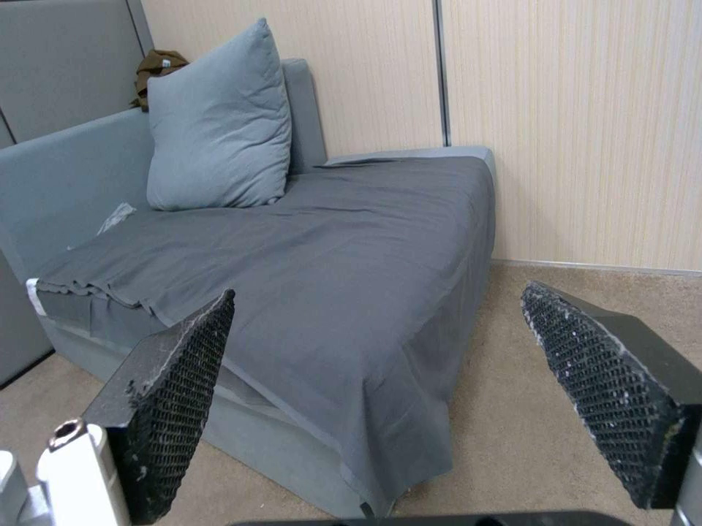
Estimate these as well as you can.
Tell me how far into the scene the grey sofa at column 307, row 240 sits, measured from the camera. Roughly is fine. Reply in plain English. The estimated depth of the grey sofa at column 307, row 240 from the camera is 76 cm.
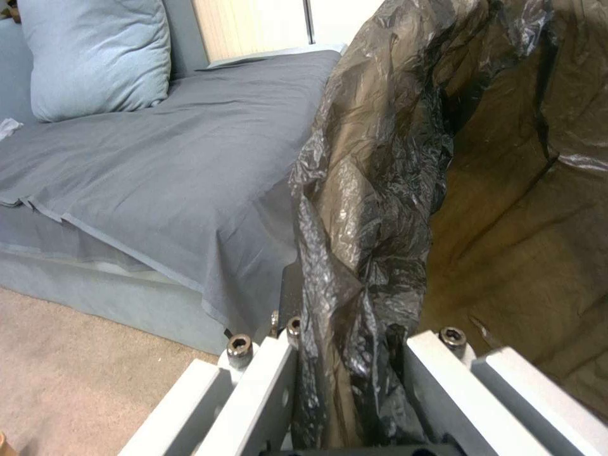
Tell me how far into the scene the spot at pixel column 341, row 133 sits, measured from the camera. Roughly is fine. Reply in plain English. The estimated depth of the spot at pixel column 341, row 133 from the camera is 12 cm.
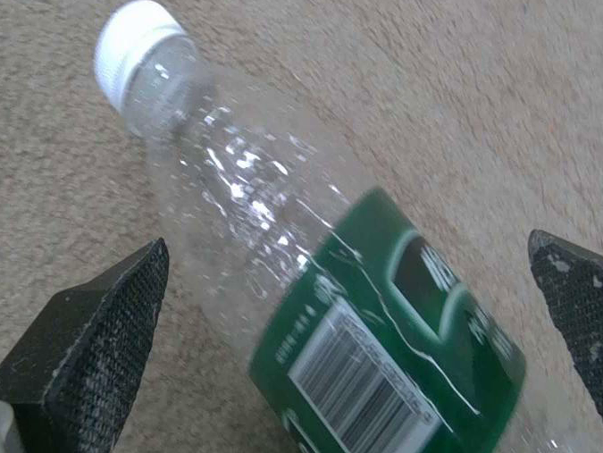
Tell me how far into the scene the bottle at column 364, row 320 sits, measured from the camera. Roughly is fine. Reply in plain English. The estimated depth of the bottle at column 364, row 320 from the camera is 11 cm.
